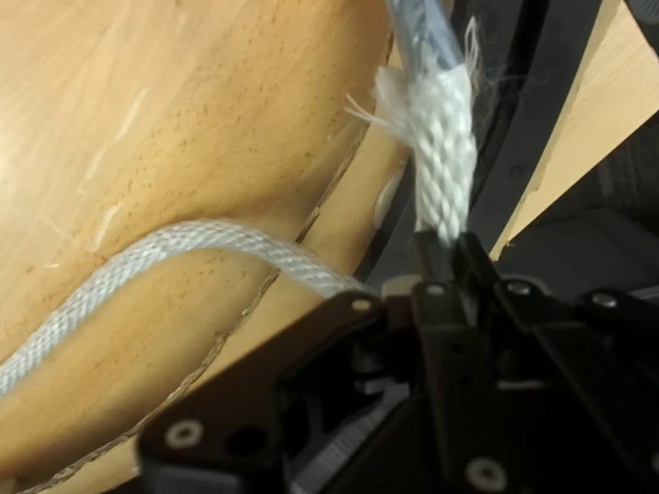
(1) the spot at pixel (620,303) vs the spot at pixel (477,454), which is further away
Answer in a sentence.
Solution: Ranking the spot at pixel (620,303) and the spot at pixel (477,454) by depth, the farther comes out as the spot at pixel (620,303).
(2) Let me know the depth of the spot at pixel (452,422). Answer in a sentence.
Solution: The distance from the camera to the spot at pixel (452,422) comes out to 7.4 cm.
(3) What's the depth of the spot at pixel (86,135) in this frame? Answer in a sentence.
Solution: The photo places the spot at pixel (86,135) at a depth of 29.6 cm.
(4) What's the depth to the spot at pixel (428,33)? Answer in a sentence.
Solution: Measured from the camera, the spot at pixel (428,33) is 14.4 cm away.
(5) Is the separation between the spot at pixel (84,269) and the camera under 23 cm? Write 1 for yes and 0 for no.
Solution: 0
